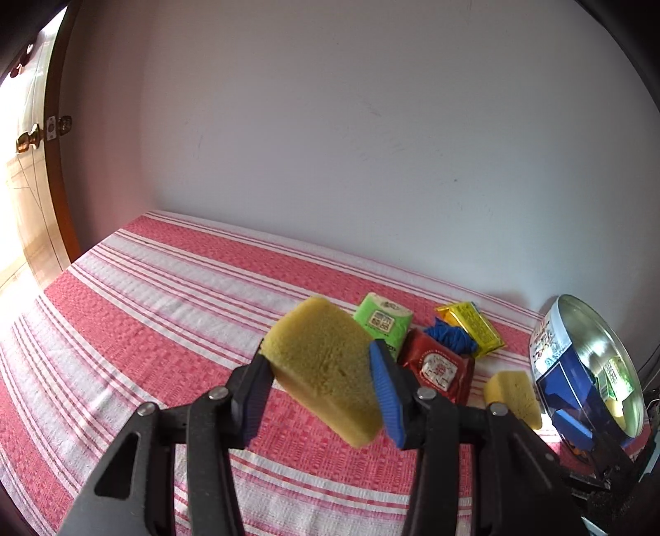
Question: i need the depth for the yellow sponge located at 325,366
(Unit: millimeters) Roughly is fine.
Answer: The depth is 103 millimetres.

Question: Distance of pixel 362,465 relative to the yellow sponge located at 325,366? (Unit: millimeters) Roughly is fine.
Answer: Just about 110 millimetres.

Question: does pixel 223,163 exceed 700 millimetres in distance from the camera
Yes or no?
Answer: no

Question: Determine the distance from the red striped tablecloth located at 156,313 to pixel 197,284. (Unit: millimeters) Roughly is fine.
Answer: About 62 millimetres apart.

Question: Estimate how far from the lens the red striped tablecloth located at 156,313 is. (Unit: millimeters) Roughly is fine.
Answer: The depth is 225 millimetres.

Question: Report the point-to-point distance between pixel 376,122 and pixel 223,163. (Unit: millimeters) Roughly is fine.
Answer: Roughly 235 millimetres in a straight line.

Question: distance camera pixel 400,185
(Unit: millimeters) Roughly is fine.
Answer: Estimated at 305 millimetres.

